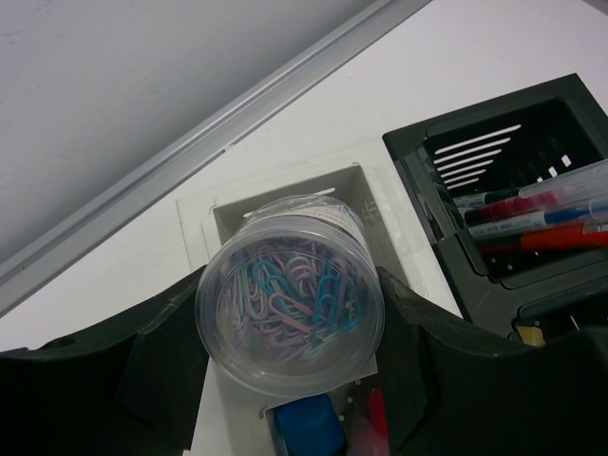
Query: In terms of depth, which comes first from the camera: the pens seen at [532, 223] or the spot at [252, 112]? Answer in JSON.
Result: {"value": "pens seen at [532, 223]"}
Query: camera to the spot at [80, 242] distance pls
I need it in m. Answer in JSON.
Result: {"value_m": 0.329}
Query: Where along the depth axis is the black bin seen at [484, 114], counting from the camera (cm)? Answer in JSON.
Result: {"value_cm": 18.4}
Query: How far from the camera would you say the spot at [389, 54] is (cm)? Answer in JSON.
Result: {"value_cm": 35.8}
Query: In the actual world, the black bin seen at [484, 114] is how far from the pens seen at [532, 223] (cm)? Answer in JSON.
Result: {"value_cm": 5.9}
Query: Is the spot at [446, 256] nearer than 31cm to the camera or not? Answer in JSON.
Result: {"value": true}
